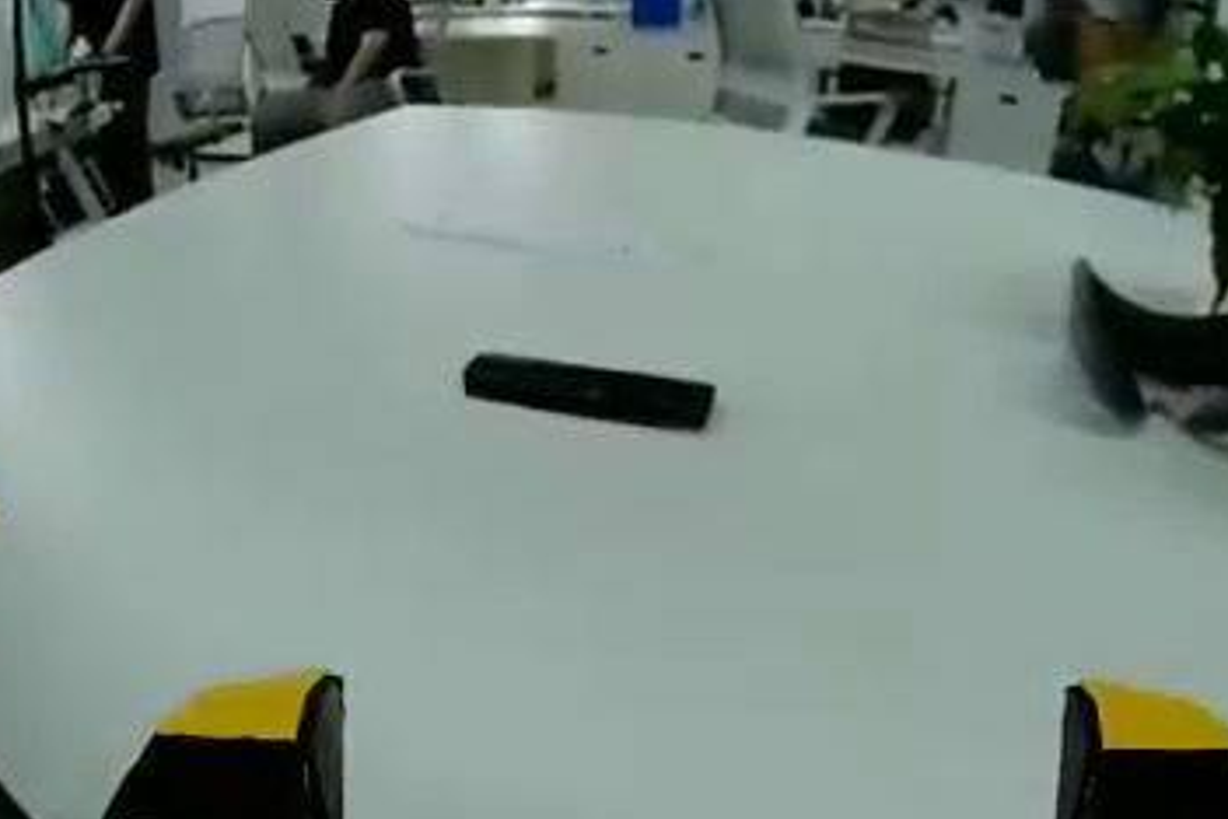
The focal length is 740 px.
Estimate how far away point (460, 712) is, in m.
0.238
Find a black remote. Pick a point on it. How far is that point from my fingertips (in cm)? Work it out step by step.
Where the fingertips would meet: pixel (756, 631), depth ≈ 12.8 cm
Black remote: pixel (554, 386), depth ≈ 42.2 cm
Forward = object depth − fingertip depth = 42.2 − 12.8 = 29.4 cm
Right of the fingertips ≈ -9.3 cm
Down from the fingertips ≈ -2.3 cm
Distance = √(forward² + right² + down²) = √(29.4² + (-9.3)² + (-2.3)²) = 30.9 cm
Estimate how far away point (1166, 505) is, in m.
0.354
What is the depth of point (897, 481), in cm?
37.5
